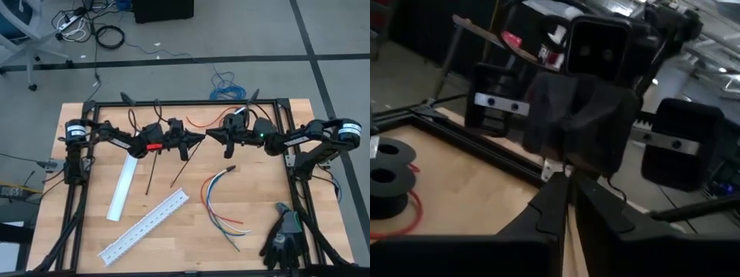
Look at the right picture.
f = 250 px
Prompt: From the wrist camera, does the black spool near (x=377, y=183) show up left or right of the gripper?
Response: Left.

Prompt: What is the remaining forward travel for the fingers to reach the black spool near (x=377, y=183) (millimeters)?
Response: The black spool near (x=377, y=183) is 131 mm ahead.

